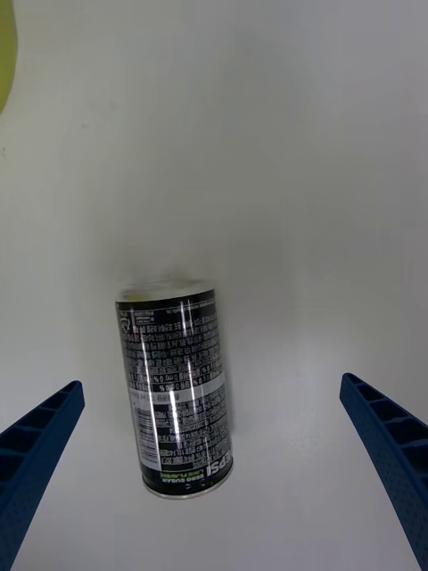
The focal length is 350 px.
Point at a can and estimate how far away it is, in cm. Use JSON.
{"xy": [176, 388], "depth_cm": 16.6}
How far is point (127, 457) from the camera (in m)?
0.234
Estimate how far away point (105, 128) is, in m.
0.210
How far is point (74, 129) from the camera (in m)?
0.213
